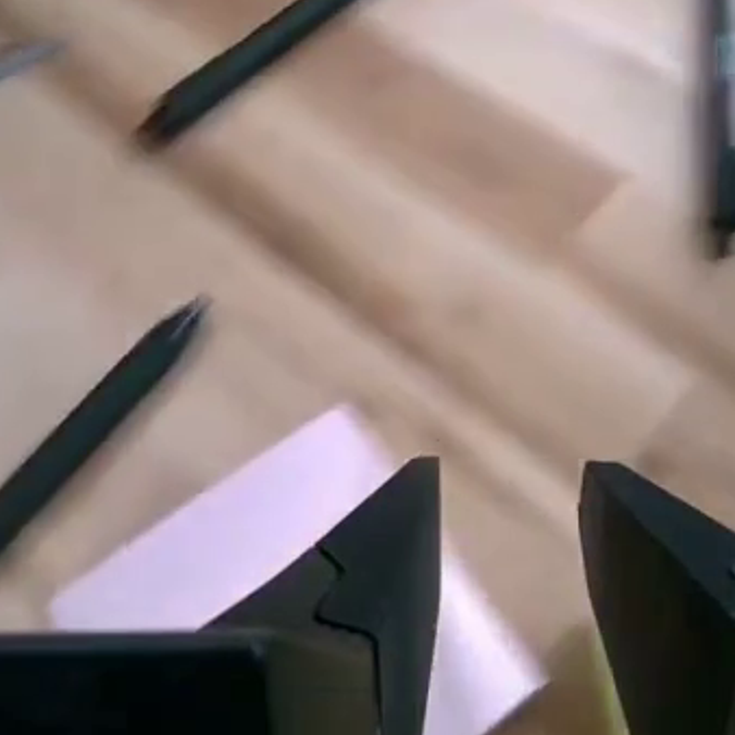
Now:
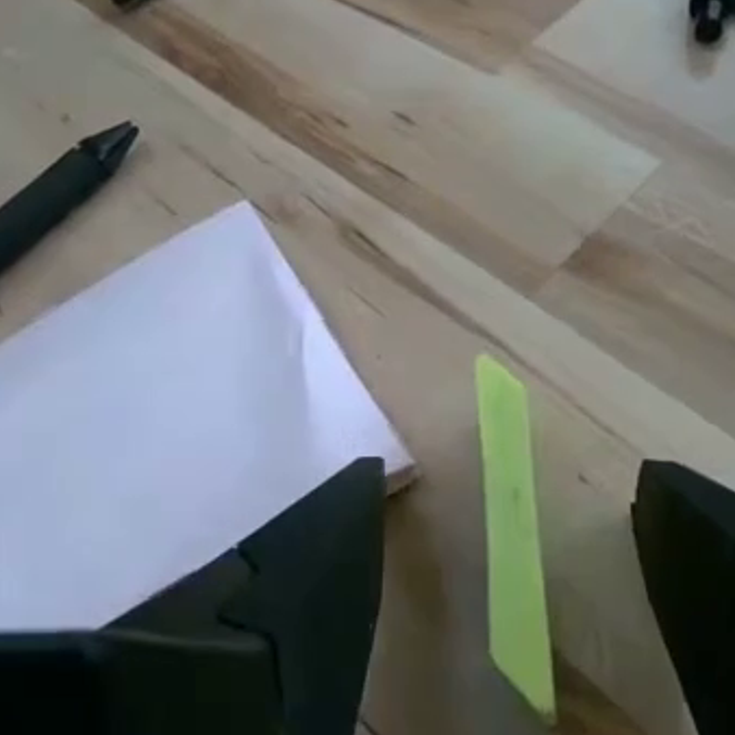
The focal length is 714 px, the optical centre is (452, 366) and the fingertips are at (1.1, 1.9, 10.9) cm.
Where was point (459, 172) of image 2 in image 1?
[524, 375]
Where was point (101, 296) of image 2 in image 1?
[209, 508]
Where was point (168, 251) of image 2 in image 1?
[272, 460]
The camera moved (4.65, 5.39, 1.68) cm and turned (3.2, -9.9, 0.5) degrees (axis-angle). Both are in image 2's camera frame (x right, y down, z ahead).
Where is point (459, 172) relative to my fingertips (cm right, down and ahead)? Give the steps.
In image 1: (524, 375)
Lens distortion: small
Corrected for the turn = (524, 375) rotated by (-3.2, 9.9, -0.5) degrees = (653, 415)
Shift in y = 415 - 172 = 243 px
Pixels from centre = 415 - 366 = 49 px
Depth = (focal length · move down - pixels from centre · move ahead) / shift = (714 · 5.39 - 49 · 1.68) / 243 = (3848.46 - 82.32) / 243 = 3766.14 / 243 = 15.5 cm
Right of the camera = (x - centre x) · depth / focal length = (459 - 452) · 15.5 / 714 = 0.2 cm
Down from the camera = (y - centre y) · depth / focal length = (172 - 366) · 15.5 / 714 = -4.2 cm
From the fingertips = (right, down, depth) - fingertips = (0.2, -4.2, 15.5) - (1.1, 1.9, 10.9) = (-0.9, -6.1, 4.6) cm
Between the fingers? no
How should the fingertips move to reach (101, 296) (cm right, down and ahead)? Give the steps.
In image 1: (209, 508)
Lens distortion: small
Corrected for the turn = (209, 508) rotated by (-3.2, 9.9, -0.5) degrees = (340, 545)
Shift in y = 545 - 296 = 249 px
Pixels from centre = 545 - 366 = 179 px
Depth = (focal length · move down - pixels from centre · move ahead) / shift = (714 · 5.39 - 179 · 1.68) / 249 = (3848.46 - 300.72) / 249 = 3547.74 / 249 = 14.2 cm
Right of the camera = (x - centre x) · depth / focal length = (101 - 452) · 14.2 / 714 = -7.0 cm
Down from the camera = (y - centre y) · depth / focal length = (296 - 366) · 14.2 / 714 = -1.4 cm
From the fingertips = (right, down, depth) - fingertips = (-7.0, -1.4, 14.2) - (1.1, 1.9, 10.9) = (-8.1, -3.3, 3.3) cm
Between the fingers? no
